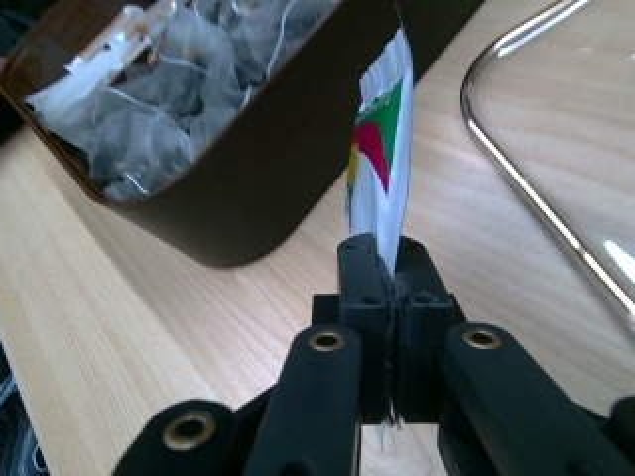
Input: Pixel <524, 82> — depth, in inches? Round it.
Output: 7 in
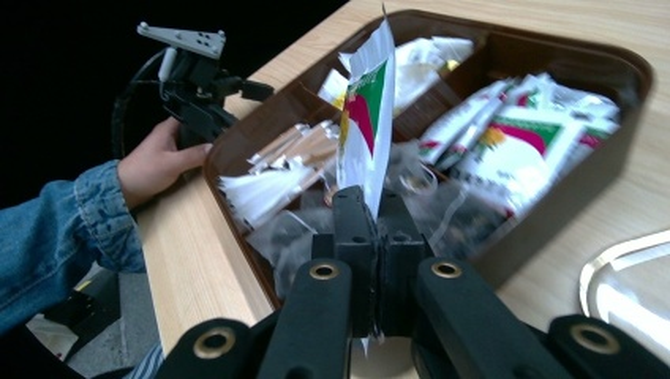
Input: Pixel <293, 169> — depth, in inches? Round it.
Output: 11 in
